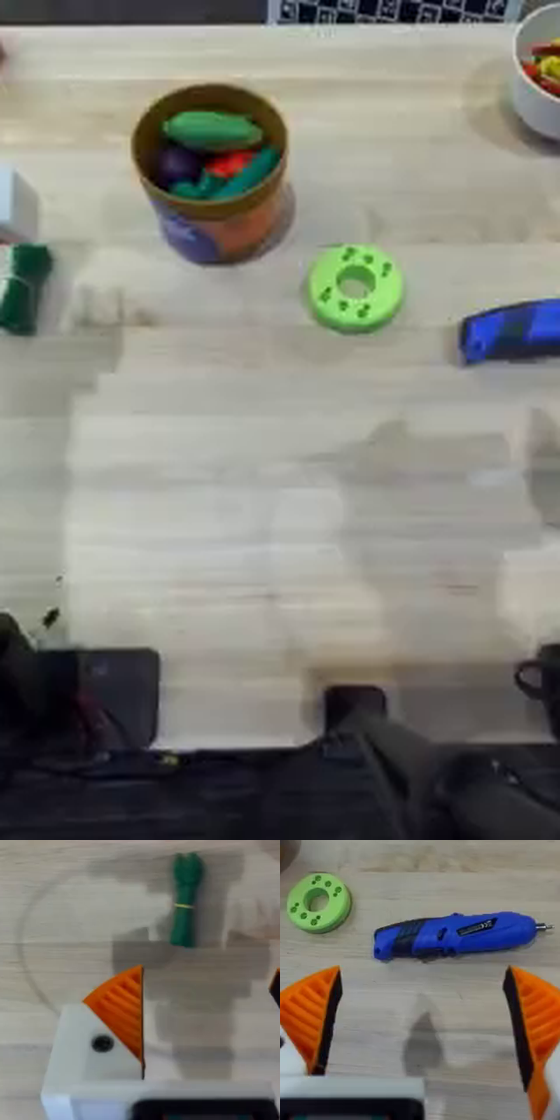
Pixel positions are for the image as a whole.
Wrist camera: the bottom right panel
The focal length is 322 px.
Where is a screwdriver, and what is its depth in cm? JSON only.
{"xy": [458, 935], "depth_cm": 39.0}
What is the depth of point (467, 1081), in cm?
38.1
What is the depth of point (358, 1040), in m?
0.410
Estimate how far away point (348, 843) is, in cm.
50.2
